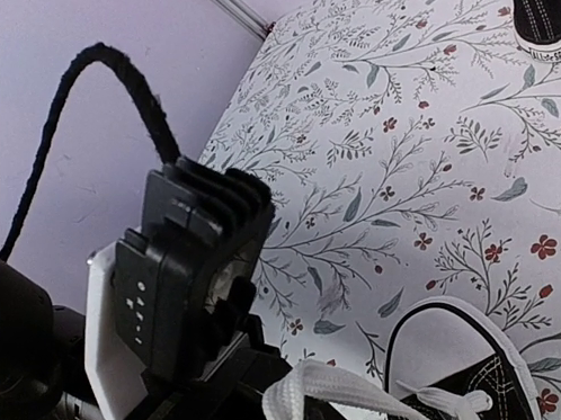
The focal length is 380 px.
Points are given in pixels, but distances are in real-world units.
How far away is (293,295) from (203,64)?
556 mm

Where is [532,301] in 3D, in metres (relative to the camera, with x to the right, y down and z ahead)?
(0.153, 0.054, 0.195)

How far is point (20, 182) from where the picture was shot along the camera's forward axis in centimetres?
54.6

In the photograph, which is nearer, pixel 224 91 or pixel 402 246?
pixel 402 246

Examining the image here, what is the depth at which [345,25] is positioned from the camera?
0.522m

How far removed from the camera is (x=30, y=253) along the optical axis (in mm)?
564

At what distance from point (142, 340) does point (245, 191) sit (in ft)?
0.146

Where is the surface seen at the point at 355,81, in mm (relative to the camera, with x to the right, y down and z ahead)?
(88, -153, 434)

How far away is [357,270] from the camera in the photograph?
30.7 centimetres

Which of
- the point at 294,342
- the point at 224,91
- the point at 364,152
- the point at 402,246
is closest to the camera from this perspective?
the point at 402,246

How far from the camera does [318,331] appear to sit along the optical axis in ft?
1.006

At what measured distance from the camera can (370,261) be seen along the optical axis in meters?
0.303

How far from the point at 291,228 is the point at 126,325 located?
0.312 meters

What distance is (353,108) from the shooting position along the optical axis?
412 mm

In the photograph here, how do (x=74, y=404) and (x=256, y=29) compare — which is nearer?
(x=74, y=404)

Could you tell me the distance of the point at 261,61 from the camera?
68.0cm

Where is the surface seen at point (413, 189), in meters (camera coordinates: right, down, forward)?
(0.109, -0.017, 0.303)

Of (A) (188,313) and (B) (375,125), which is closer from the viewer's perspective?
(A) (188,313)

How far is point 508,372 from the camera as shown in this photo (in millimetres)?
156

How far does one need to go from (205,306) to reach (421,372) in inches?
6.05

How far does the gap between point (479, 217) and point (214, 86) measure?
625 mm

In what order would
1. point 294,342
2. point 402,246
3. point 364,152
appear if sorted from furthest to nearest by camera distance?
1. point 364,152
2. point 294,342
3. point 402,246

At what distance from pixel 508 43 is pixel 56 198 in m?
0.678
